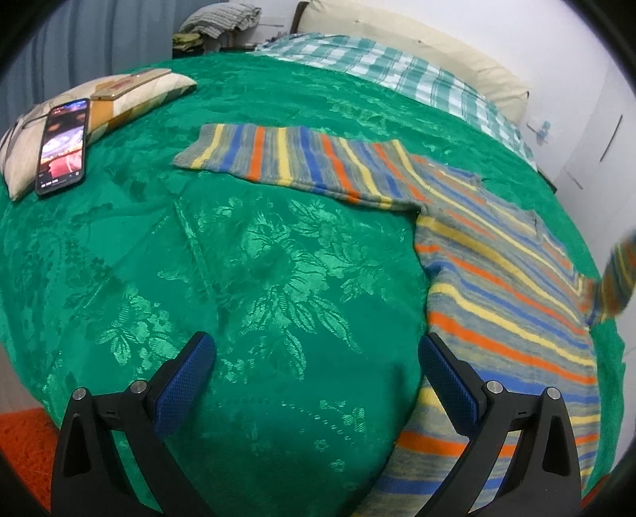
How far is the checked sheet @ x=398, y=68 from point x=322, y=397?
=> approximately 1.478 m
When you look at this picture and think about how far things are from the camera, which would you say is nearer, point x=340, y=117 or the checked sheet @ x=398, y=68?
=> point x=340, y=117
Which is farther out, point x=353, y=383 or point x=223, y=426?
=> point x=353, y=383
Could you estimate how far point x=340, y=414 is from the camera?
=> approximately 0.107 m
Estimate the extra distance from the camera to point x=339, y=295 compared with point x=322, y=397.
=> approximately 0.039 m
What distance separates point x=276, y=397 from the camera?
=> approximately 0.107 m
